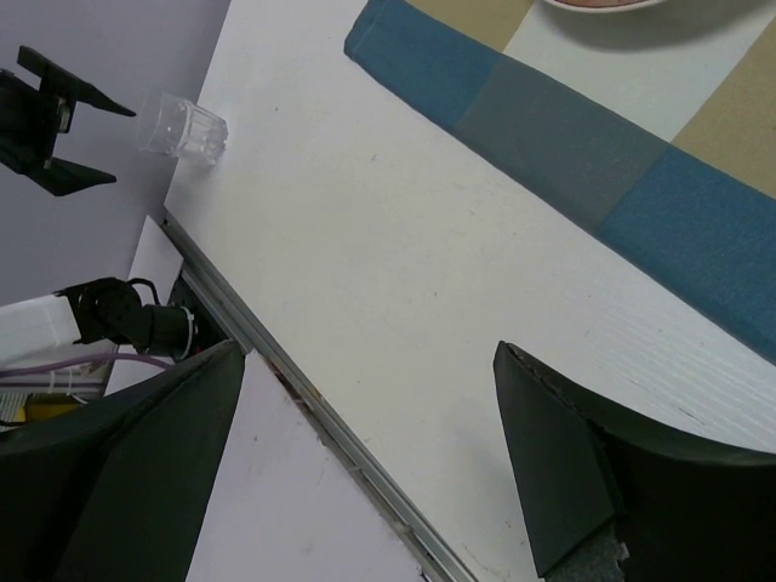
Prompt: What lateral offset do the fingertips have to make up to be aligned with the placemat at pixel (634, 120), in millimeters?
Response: Right: 139 millimeters

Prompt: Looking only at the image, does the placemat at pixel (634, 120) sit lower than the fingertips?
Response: No

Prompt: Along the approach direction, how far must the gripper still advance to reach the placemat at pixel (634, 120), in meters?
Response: About 0.16 meters

